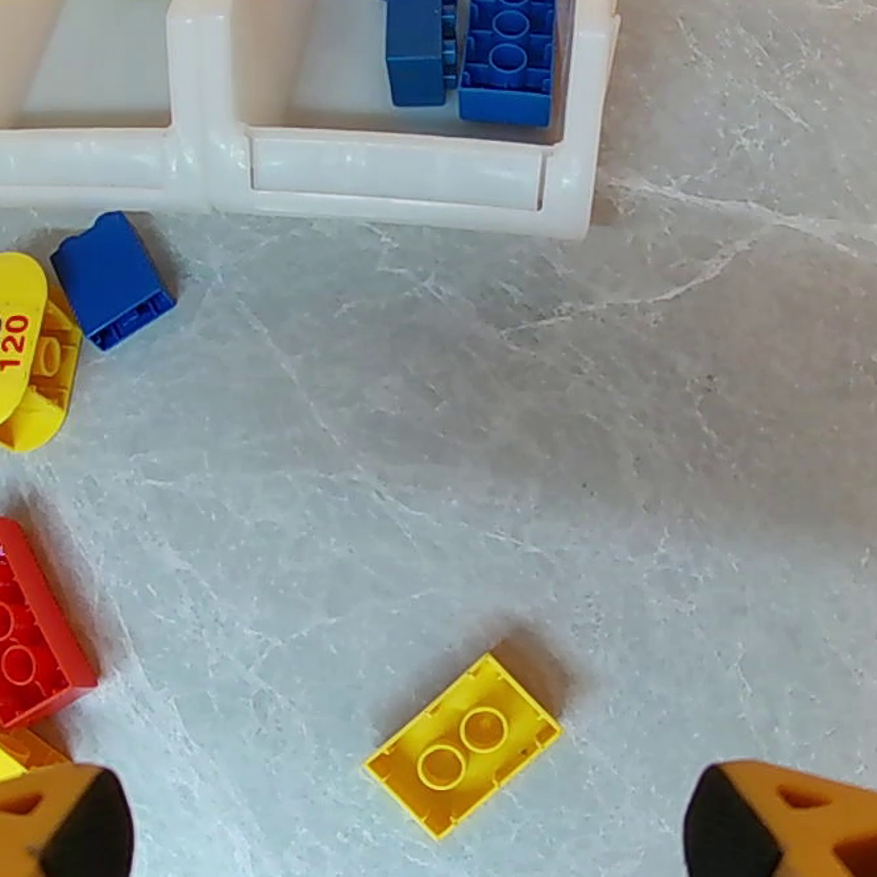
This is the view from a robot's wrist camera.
Will moving the gripper forward by 0.26 meters undershoot the red lego at (x=12, y=626) at the fingertips? Return JSON.
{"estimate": false}
The red lego at (x=12, y=626) doesn't move. Which way, right or left, does the yellow lego at (x=486, y=728) need to travel in the image to reach it? Return JSON.
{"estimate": "left"}
Would 0.19 meters of travel straight ahead put the fingertips further forward than the yellow lego at (x=486, y=728)? Return JSON.
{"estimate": true}
